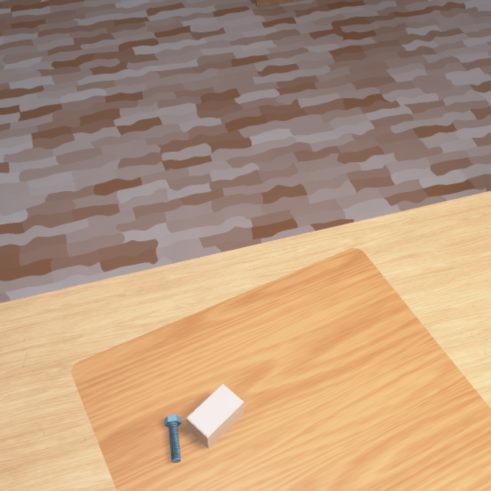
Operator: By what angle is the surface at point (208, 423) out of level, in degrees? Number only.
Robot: 0
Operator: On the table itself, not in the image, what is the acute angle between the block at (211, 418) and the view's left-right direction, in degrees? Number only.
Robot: 47
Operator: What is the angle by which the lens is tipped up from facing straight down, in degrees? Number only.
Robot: 40
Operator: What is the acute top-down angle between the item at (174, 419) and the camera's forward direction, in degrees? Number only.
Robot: 10
